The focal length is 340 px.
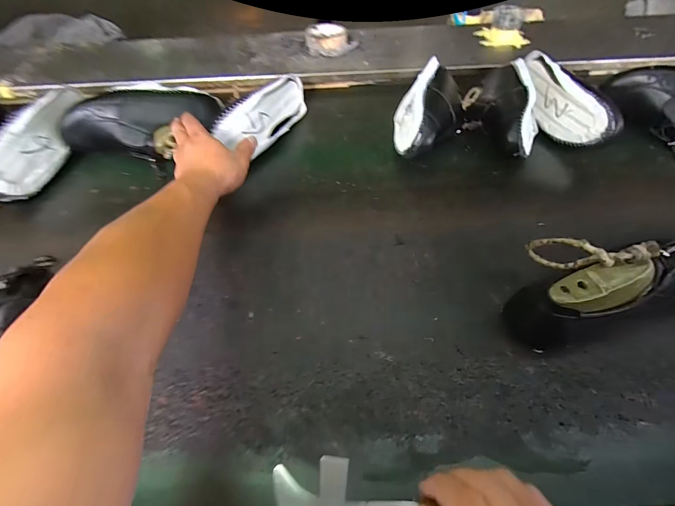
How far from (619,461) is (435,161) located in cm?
41.5

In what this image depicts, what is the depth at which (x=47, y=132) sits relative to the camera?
1.756 ft

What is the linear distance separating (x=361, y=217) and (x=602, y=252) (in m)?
0.265

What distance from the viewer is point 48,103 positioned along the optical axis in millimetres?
544

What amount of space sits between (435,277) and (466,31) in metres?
0.665

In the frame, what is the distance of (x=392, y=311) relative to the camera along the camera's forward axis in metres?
0.378

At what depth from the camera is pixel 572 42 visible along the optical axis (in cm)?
81.2

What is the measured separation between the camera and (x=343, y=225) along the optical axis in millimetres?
453

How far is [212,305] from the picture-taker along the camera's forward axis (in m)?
0.388

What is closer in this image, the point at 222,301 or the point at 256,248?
the point at 222,301

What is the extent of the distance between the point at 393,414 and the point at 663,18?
1135mm

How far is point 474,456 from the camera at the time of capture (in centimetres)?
29.0

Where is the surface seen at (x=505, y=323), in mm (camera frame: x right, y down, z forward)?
(181, 76, 363)

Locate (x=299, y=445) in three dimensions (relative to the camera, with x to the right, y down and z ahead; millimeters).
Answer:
(-34, 172, 299)

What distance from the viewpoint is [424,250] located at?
0.429m

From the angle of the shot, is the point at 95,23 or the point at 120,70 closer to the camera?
the point at 120,70

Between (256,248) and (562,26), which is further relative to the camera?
(562,26)

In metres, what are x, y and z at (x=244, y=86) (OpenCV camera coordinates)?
(-0.182, -0.325, 0.655)

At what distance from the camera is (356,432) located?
303 mm

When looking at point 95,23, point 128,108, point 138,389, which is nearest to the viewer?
point 138,389

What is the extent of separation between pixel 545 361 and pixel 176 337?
386mm

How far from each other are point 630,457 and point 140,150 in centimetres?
70.2

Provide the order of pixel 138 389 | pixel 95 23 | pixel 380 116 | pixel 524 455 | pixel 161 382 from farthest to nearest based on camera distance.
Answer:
pixel 95 23, pixel 380 116, pixel 161 382, pixel 524 455, pixel 138 389
